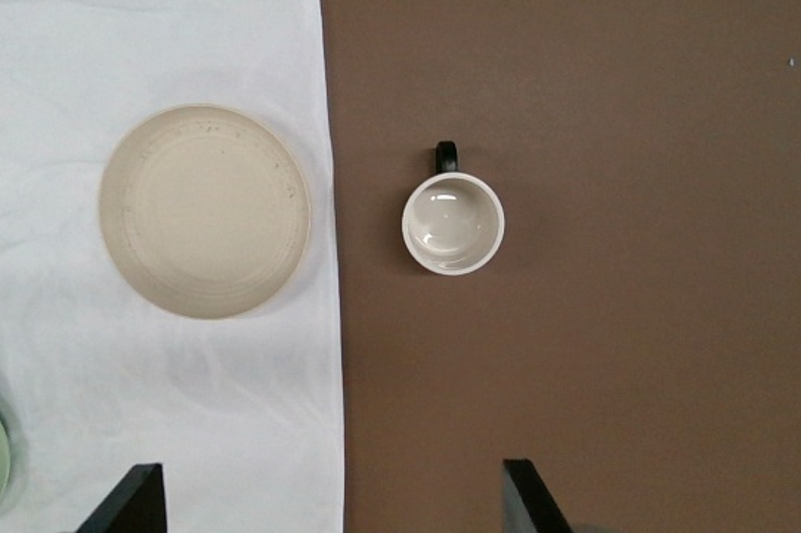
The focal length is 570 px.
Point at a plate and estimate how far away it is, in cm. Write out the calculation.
Location: (206, 213)
Opposite edges: (204, 105), (204, 318)
Size in pixels = 318 - 105 = 213 px
Real size: about 22.6 cm
Distance from the camera = focal length * real size / size in pixels = 570 * 22.6 / 213 = 60.5 cm
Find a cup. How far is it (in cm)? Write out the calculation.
Location: (454, 220)
Opposite edges: (429, 270), (477, 178)
Size in pixels = sqrt((477 - 429)^2 + (270 - 178)^2) = 104 px
Real size: about 10.5 cm
Distance from the camera = focal length * real size / size in pixels = 570 * 10.5 / 104 = 57.5 cm
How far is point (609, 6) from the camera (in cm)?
57.5
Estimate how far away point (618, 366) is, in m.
0.629
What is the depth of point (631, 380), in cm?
63.0
